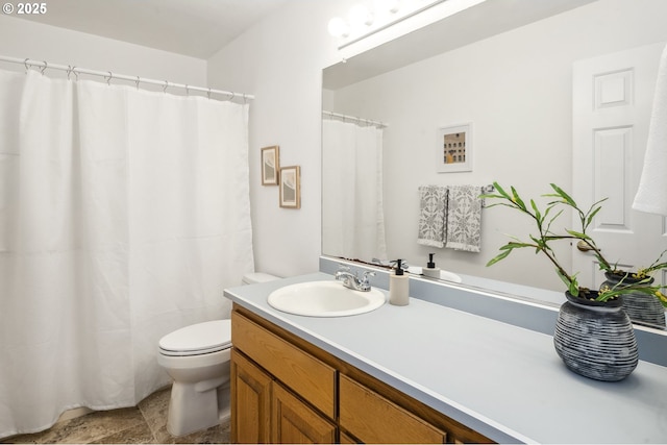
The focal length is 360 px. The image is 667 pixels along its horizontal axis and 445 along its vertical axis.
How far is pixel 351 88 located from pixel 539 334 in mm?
1321

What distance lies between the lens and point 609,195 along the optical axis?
39.8 inches

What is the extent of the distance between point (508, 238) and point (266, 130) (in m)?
1.68

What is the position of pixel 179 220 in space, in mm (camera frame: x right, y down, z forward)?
(-952, -13, 2242)

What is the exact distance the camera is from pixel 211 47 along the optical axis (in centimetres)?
280

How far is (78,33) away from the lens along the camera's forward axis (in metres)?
2.54

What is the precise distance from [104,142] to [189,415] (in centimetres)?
154

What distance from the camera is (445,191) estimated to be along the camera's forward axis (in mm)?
1388

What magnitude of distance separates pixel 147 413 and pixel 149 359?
0.96 feet

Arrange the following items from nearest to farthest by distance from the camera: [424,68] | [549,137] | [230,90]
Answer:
1. [549,137]
2. [424,68]
3. [230,90]

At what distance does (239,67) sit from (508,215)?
7.20ft

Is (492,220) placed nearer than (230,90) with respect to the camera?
Yes

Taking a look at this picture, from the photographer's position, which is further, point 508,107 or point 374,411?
point 508,107

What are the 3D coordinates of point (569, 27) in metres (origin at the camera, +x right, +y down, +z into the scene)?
(0.70, -0.57, 1.07)

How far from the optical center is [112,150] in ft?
6.63

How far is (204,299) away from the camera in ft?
7.70

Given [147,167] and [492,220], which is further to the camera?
[147,167]

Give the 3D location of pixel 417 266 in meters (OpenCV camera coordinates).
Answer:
(0.35, 0.18, 1.50)

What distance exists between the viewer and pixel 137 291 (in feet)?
6.87

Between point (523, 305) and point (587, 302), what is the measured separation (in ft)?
1.04

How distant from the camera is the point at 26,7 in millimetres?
2240

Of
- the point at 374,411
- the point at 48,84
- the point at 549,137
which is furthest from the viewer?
the point at 48,84

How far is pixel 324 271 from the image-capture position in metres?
1.97
